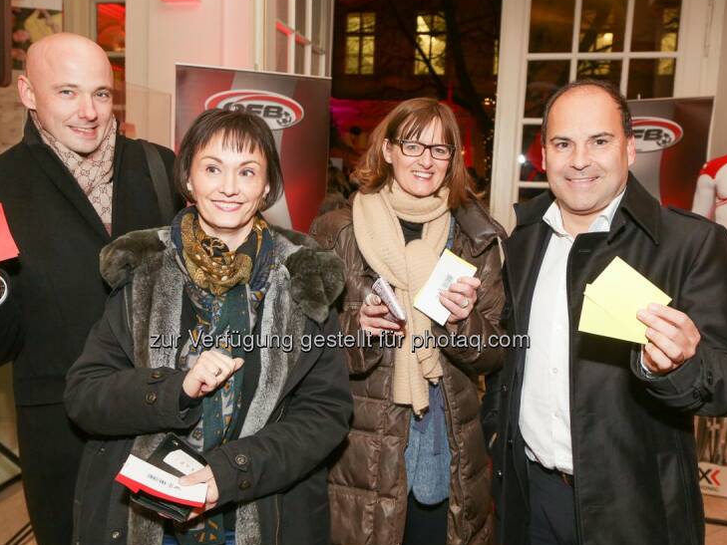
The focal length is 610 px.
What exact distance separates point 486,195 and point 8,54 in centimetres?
470

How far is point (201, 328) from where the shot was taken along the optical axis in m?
1.36

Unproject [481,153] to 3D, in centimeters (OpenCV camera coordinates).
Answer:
(146, -148, 767)

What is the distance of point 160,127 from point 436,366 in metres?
2.88

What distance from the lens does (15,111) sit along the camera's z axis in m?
3.14

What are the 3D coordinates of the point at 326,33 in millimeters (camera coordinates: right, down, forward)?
(-303, -1957, 4979)

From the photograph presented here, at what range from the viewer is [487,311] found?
1833 millimetres

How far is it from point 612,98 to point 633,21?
3.81m

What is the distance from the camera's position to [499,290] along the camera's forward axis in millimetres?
1864

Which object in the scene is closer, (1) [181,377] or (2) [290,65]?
(1) [181,377]

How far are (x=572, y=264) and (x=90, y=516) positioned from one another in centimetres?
122

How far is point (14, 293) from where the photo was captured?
1580 millimetres

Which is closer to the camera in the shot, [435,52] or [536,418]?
[536,418]

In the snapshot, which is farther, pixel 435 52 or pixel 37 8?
pixel 435 52

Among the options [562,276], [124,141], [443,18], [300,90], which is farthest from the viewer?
[443,18]

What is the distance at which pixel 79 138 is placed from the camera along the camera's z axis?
166 cm

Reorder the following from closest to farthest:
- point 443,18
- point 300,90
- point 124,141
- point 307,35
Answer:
point 124,141, point 300,90, point 307,35, point 443,18

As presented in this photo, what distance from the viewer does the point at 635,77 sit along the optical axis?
15.6 feet

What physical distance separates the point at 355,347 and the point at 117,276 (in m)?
0.69

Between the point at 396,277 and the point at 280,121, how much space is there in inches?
79.5

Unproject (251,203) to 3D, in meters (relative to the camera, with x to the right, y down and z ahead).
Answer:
(-0.25, -0.16, 1.39)

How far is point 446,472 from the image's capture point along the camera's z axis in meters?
1.82

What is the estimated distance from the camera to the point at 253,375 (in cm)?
136
